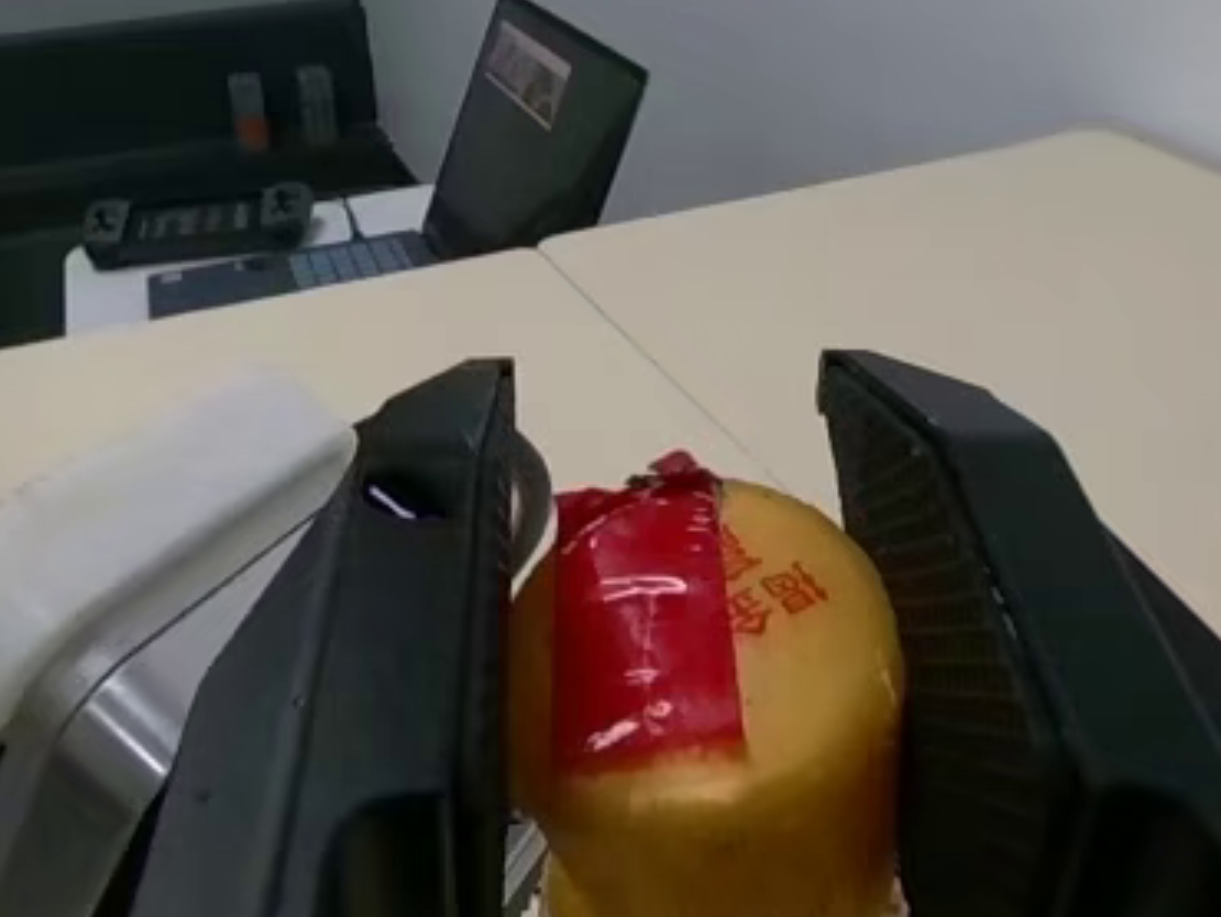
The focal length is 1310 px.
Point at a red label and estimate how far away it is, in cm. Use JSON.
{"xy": [641, 631], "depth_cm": 8.0}
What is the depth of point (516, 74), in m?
1.020
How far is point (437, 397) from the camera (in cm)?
8.6
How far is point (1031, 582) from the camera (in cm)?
6.8
